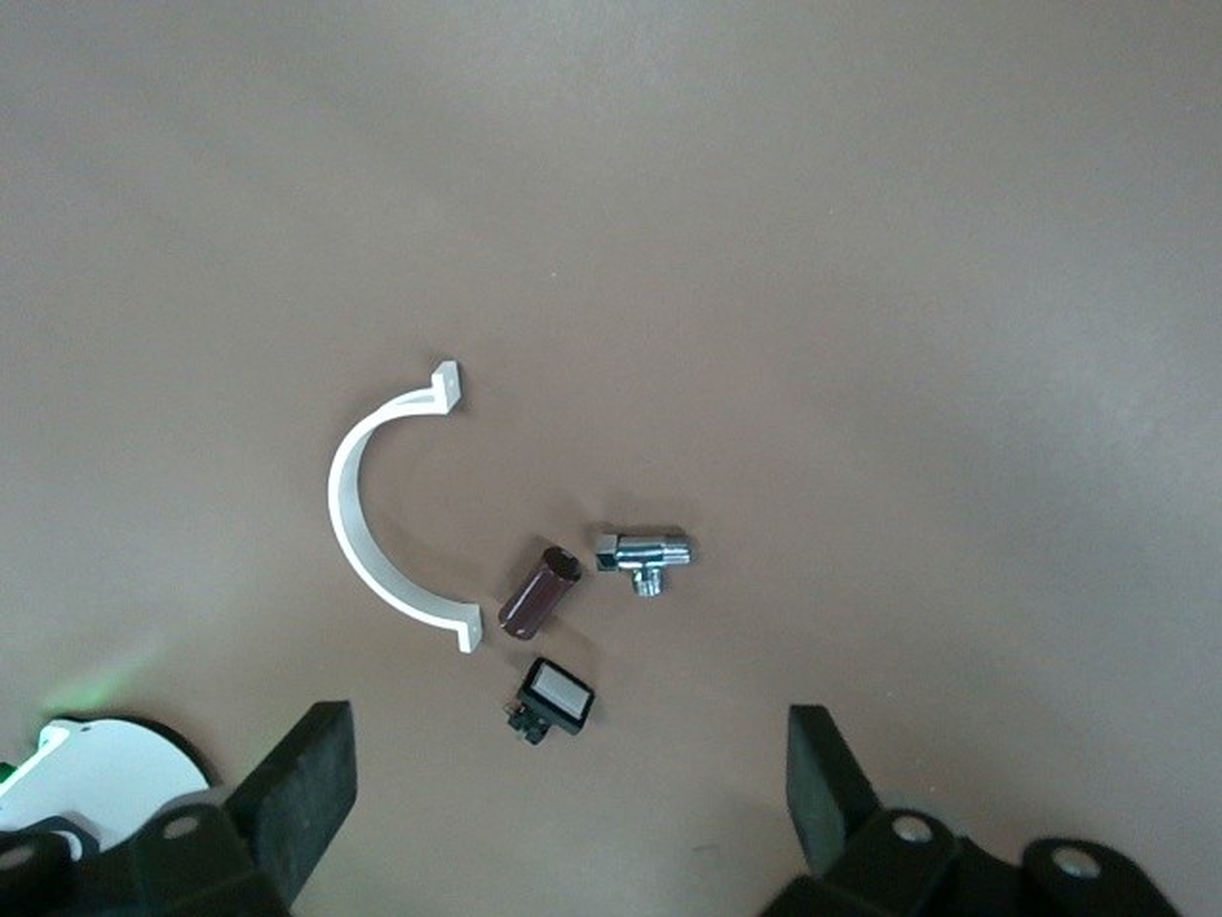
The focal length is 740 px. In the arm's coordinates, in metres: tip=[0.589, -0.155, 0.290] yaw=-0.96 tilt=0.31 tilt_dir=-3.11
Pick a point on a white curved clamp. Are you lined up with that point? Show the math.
White curved clamp: pixel (413, 600)
Where the gripper would land: (684, 402)
Gap right in the picture ≈ -0.184 m
Gap up in the picture ≈ -0.144 m
Picture right, in the arm's axes = (cos(yaw), sin(yaw)) = (cos(-0.96), sin(-0.96)) = (0.574, -0.819)
Picture up, in the arm's axes = (-sin(yaw), cos(yaw)) = (0.819, 0.574)
Move = gap right × picture right + gap up × picture up = -0.184 × (0.574, -0.819) + (-0.144) × (0.819, 0.574) = (-0.224, 0.068) m
New position = tip + move = (0.589, -0.155) + (-0.224, 0.068) = (0.365, -0.087) m
Distance to move = √((-0.224)² + 0.068²) = 0.234 m
Lined up (within 0.02 m)? 0.234 ≥ 0.02, so no
